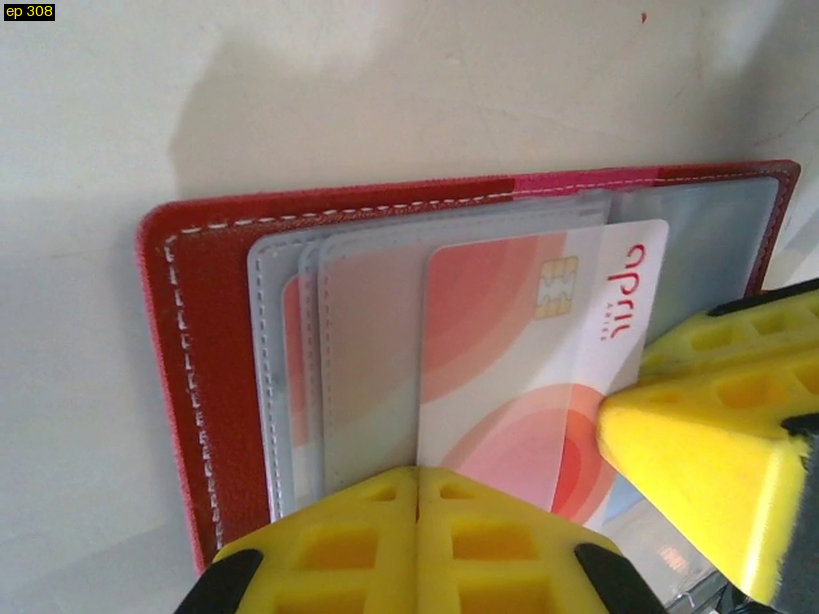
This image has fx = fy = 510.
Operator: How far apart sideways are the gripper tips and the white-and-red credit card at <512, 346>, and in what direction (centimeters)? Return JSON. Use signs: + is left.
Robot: {"left_cm": -1.7}
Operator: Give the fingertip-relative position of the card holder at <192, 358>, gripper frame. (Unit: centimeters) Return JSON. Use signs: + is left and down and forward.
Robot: {"left_cm": 3.0, "down_cm": -3.7, "forward_cm": -1.3}
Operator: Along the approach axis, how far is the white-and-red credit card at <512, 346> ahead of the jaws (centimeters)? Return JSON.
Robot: {"result_cm": 1.1}
